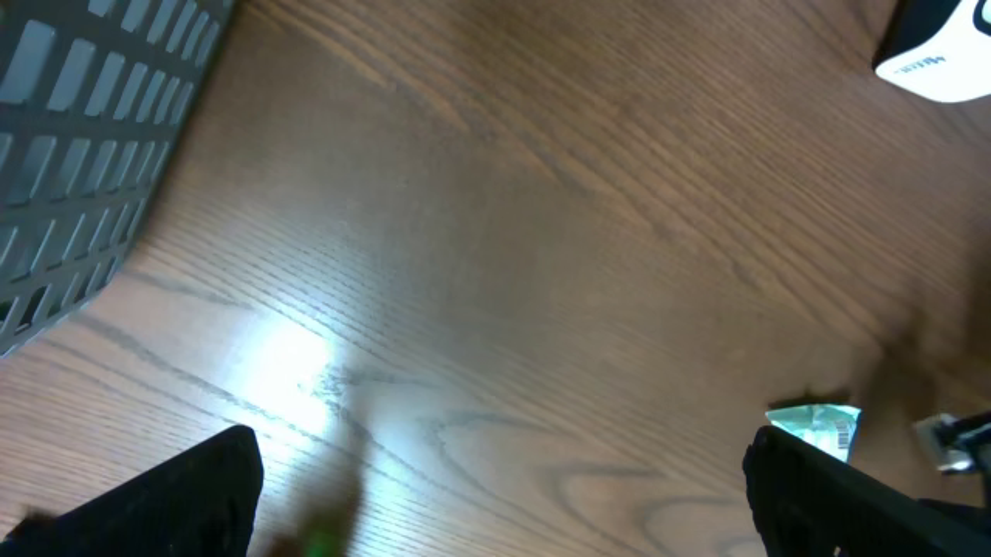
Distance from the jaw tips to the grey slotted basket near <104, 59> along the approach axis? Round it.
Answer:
14cm
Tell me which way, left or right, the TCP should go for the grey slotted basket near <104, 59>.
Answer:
left
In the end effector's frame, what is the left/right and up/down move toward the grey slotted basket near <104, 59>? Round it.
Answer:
15cm to the left, 6cm up
